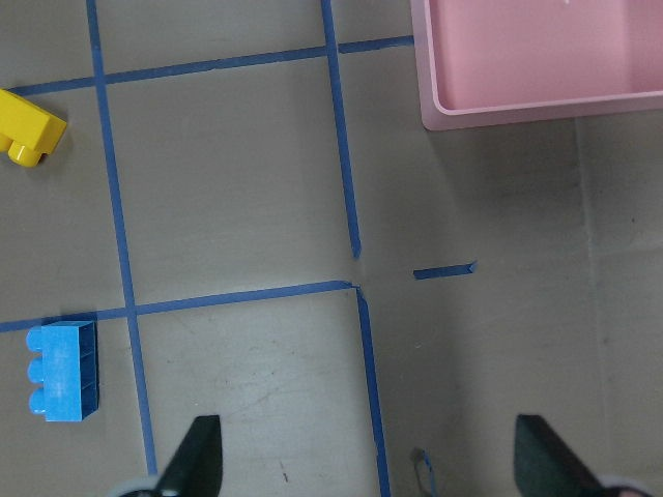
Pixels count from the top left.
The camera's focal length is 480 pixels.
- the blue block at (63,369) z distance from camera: 47.2 cm.
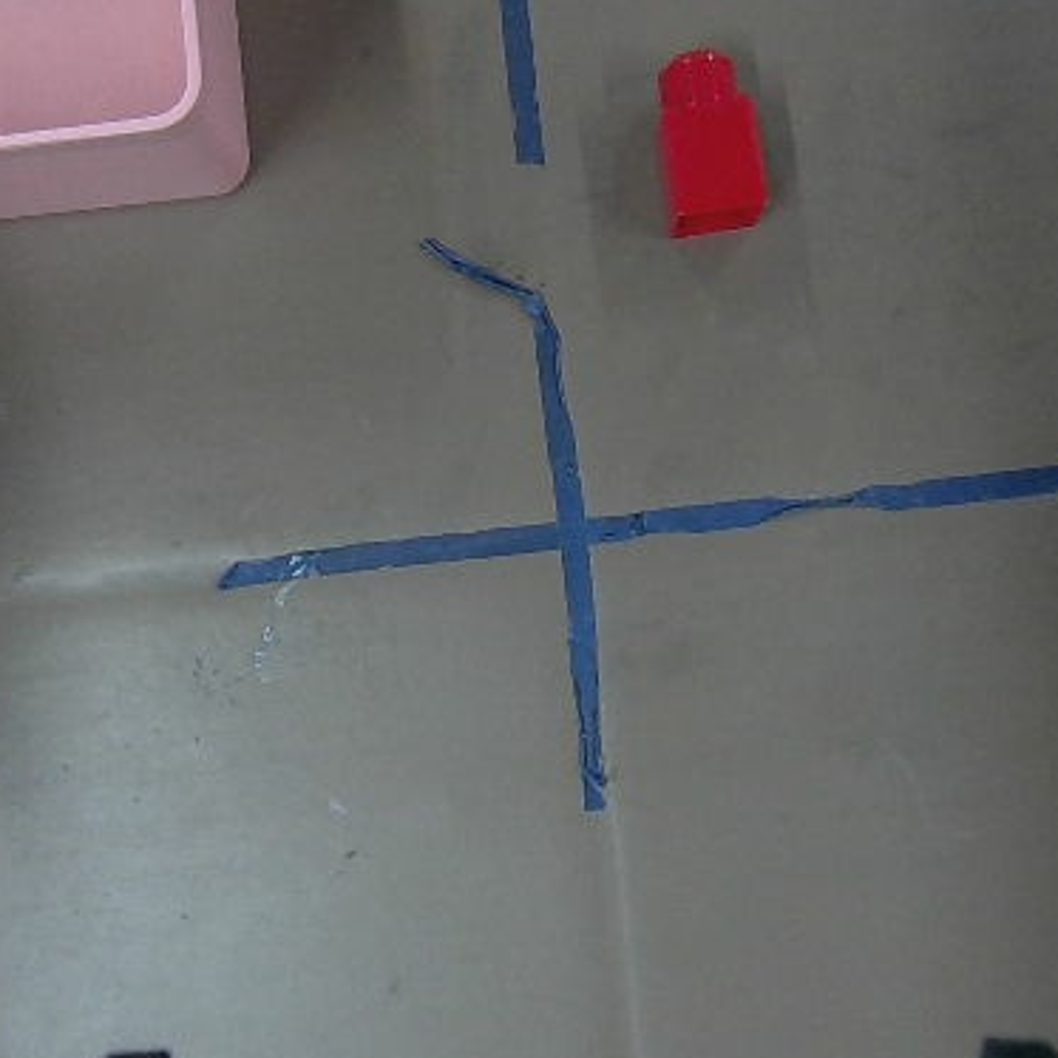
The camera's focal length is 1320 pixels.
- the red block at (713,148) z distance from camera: 44.3 cm.
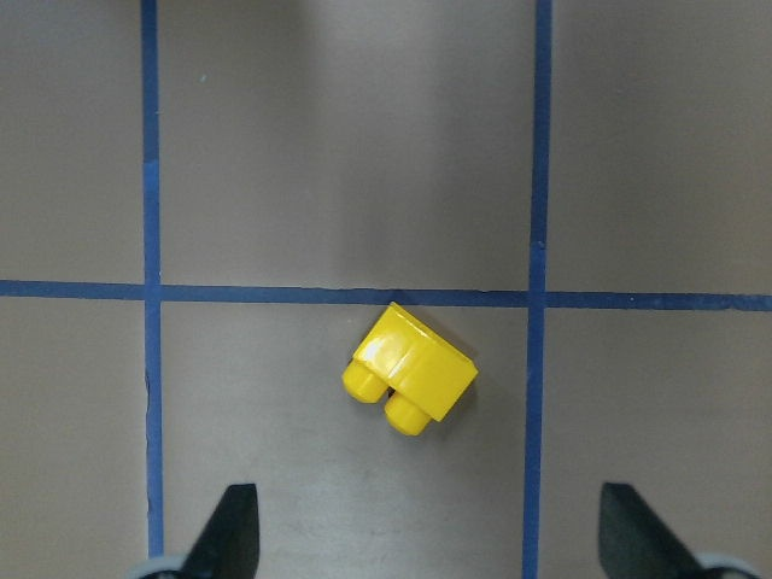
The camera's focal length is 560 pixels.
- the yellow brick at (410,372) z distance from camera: 31.9 cm.
